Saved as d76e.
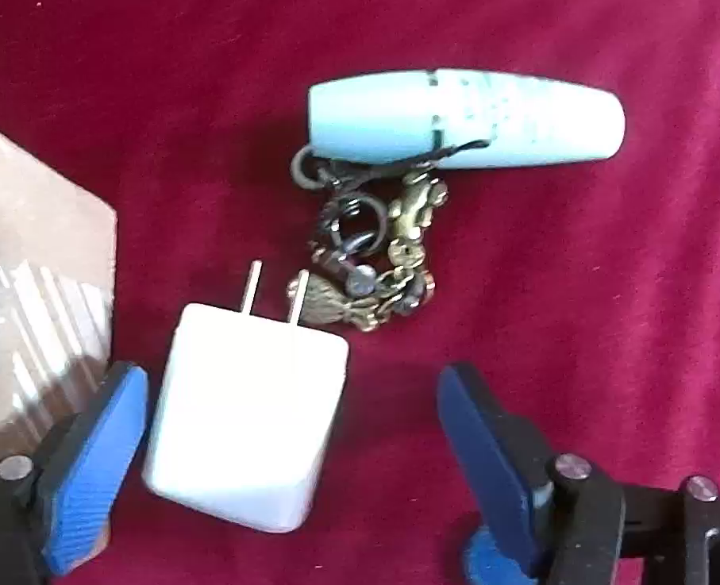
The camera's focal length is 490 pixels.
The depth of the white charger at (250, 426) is 108 mm.
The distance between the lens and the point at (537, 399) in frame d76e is 118 mm.
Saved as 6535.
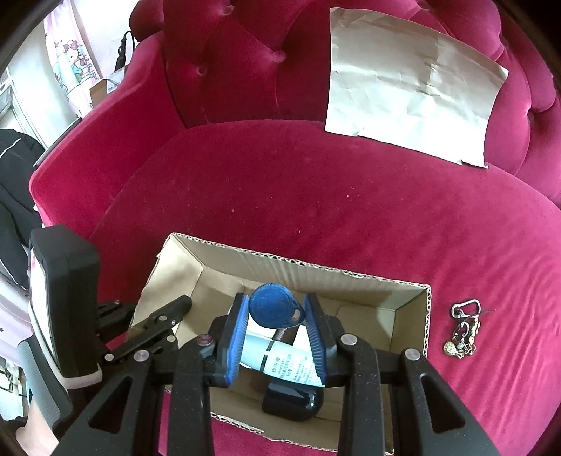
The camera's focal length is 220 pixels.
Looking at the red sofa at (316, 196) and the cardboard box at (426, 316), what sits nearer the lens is the cardboard box.
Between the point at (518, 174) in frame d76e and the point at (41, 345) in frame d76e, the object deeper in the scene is the point at (518, 174) in frame d76e.
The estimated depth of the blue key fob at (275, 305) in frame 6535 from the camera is 115 mm.
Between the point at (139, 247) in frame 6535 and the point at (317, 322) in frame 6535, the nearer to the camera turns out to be the point at (317, 322) in frame 6535.
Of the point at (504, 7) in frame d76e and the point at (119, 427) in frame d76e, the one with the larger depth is the point at (504, 7) in frame d76e.
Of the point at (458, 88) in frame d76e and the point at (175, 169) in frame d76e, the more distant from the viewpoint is the point at (175, 169) in frame d76e.
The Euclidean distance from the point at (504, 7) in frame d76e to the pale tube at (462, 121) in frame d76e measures 62 mm.
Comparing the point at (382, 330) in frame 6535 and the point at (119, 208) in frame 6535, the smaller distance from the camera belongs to the point at (382, 330) in frame 6535.
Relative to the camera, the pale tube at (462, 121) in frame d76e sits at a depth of 110 mm.
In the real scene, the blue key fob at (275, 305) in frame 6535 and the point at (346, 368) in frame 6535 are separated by 56 mm, point to point.
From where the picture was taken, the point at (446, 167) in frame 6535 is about 233 mm away.
